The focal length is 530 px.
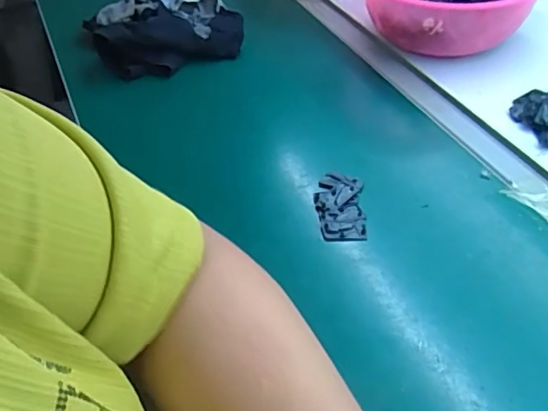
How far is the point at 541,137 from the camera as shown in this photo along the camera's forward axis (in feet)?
1.458

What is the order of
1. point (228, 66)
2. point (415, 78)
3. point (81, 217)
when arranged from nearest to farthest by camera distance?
1. point (81, 217)
2. point (415, 78)
3. point (228, 66)

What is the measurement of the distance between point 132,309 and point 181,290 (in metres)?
0.026

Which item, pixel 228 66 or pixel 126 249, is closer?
pixel 126 249

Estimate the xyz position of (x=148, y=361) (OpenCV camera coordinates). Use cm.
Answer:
(-6.3, 7.8, 26.4)

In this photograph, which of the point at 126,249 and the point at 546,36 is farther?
the point at 546,36

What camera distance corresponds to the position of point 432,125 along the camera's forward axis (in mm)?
496

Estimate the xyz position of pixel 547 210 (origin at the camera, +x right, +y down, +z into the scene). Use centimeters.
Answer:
(20.7, 0.4, 41.0)

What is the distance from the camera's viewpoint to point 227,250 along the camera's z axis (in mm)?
289

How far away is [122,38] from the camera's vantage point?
550 mm

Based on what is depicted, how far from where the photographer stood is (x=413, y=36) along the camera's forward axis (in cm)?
50.7

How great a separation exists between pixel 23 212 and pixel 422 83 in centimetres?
42.2

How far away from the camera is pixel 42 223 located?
7.90 inches

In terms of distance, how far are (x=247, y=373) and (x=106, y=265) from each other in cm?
7.8

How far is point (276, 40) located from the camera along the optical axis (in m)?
0.590

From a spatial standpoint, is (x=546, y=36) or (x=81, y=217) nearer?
(x=81, y=217)

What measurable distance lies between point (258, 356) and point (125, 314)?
0.063 m

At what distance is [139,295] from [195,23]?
41.9 centimetres

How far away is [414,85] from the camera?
523 millimetres

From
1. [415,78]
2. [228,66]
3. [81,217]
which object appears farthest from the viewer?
[228,66]

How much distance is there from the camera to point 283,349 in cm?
24.6

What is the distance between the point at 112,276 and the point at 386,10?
1.281 feet

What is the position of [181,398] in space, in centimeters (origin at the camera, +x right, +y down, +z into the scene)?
(-4.5, 9.3, 25.4)
